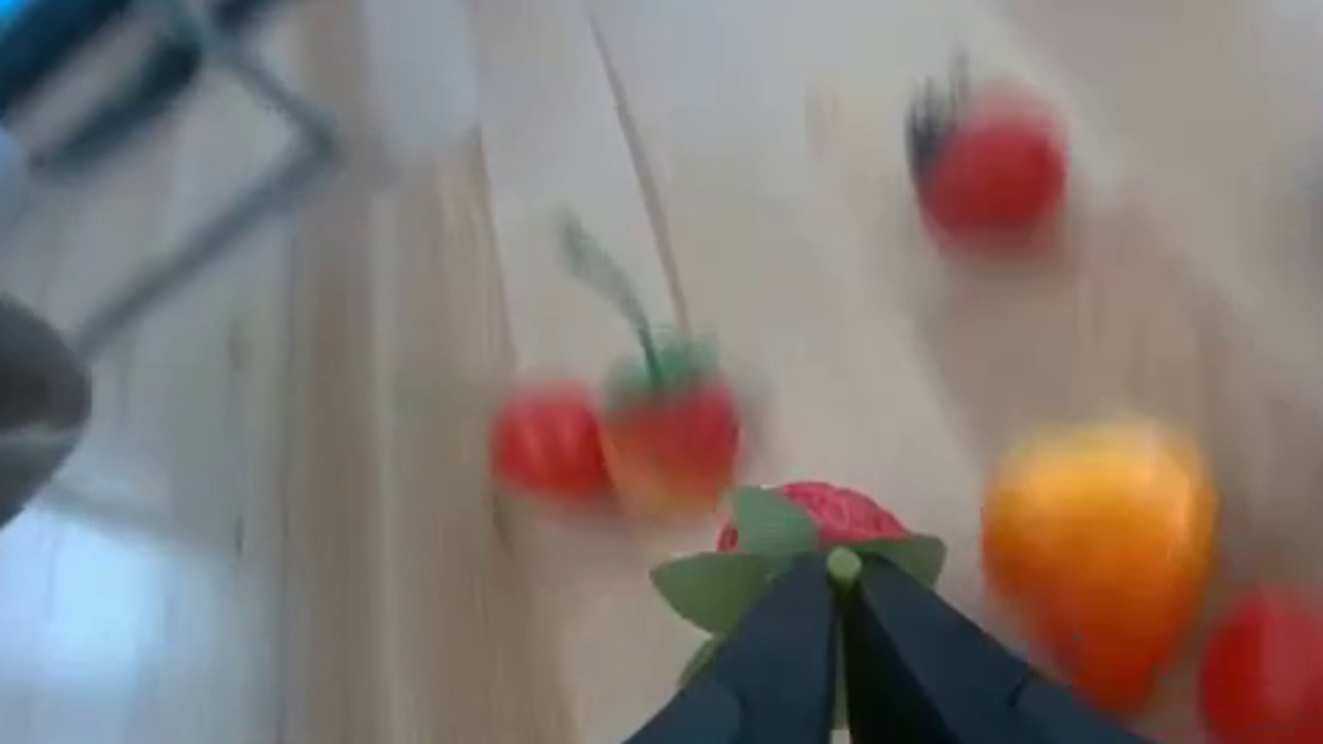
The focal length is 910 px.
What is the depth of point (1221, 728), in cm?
10.8
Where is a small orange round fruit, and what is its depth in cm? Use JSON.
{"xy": [1104, 500], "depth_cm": 11.2}
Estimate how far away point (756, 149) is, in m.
0.211
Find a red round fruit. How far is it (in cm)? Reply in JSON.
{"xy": [1313, 681], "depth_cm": 10.3}
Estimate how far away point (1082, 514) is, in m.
0.112
